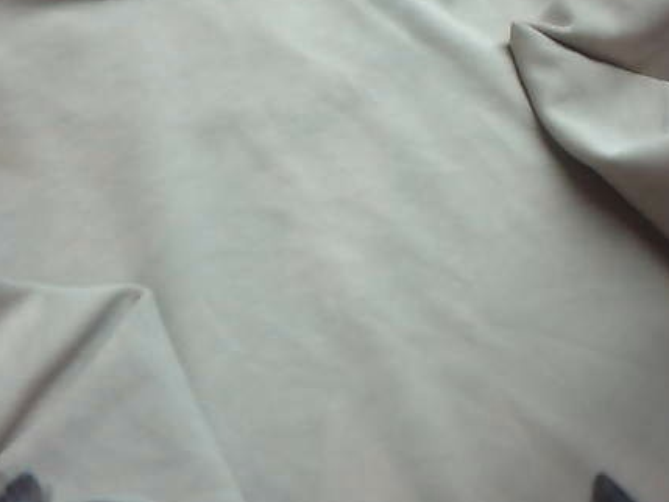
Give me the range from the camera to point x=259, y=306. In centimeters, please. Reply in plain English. Judging by eye, point x=259, y=306 is 20.0cm from the camera.
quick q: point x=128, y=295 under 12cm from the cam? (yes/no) no
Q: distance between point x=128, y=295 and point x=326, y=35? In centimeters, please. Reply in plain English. Measured point to point, point x=128, y=295 and point x=326, y=35 are 10.9cm apart.
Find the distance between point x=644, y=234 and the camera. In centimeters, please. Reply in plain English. Point x=644, y=234 has a depth from the camera of 26.4cm.
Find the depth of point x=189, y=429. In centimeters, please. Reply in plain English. The distance from the camera to point x=189, y=429 is 18.4cm.
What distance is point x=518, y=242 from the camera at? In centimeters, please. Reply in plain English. The camera is separated from point x=518, y=242 by 24.1cm.
